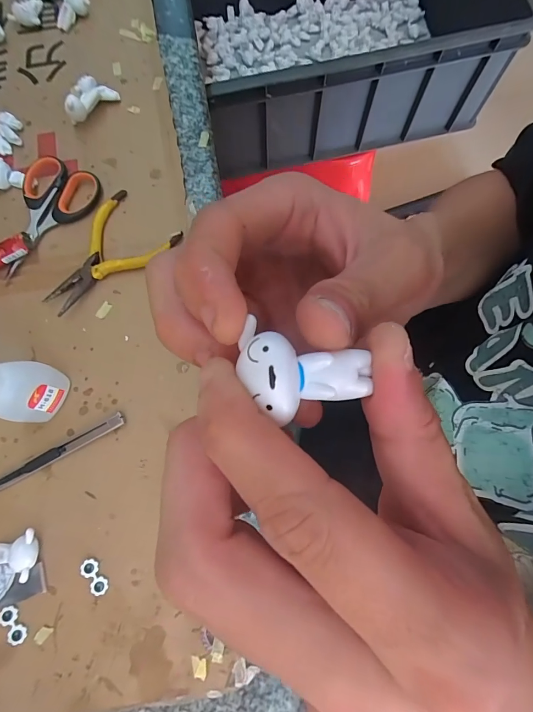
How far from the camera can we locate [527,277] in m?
0.222

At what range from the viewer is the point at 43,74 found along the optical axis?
14.72 inches

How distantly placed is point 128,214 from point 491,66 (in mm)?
554

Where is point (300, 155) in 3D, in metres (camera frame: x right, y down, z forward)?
(0.057, -0.334, 0.607)

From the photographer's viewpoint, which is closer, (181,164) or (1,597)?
(1,597)

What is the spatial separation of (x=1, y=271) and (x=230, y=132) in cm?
37.9

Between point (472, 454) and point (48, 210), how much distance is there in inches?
15.77

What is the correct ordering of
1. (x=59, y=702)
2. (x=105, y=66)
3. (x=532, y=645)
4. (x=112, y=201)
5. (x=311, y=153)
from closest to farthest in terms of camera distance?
1. (x=532, y=645)
2. (x=59, y=702)
3. (x=112, y=201)
4. (x=105, y=66)
5. (x=311, y=153)

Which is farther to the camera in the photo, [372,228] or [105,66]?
[105,66]

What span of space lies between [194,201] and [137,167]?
0.209ft

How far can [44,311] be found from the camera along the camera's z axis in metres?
0.315

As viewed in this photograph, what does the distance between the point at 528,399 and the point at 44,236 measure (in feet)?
1.322

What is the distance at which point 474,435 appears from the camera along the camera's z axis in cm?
24.8

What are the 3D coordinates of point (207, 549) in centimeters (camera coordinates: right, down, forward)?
(-1.2, 4.1, 7.6)

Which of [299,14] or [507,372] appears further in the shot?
[299,14]

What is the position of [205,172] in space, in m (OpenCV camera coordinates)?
(-0.059, -0.178, 0.352)

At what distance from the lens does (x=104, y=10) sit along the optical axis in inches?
15.27

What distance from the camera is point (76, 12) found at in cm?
38.0

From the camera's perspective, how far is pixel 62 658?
25.9 cm

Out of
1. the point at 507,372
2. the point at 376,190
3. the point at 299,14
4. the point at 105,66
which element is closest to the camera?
the point at 507,372

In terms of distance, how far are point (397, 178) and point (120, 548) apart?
1.557 m

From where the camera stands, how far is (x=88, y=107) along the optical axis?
34.6 centimetres

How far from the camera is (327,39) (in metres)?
0.666
